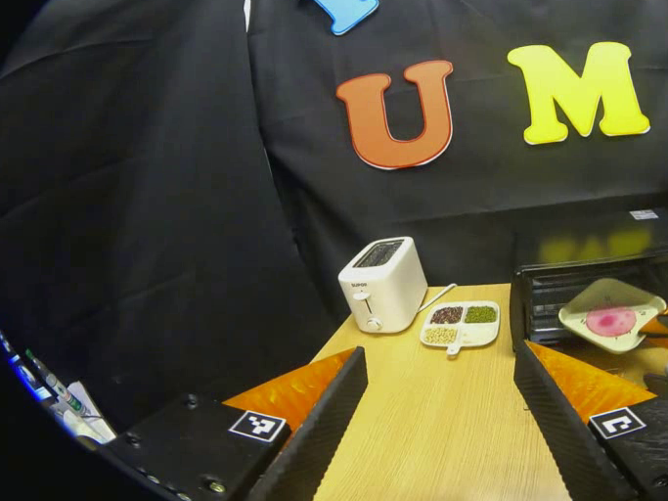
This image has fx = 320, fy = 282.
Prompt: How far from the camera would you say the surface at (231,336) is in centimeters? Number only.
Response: 76.2

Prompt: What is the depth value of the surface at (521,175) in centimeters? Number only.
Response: 59.5

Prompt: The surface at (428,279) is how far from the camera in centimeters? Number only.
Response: 79.1

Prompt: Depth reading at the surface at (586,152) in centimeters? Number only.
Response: 49.3

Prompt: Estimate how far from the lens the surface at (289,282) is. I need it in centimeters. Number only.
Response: 87.4

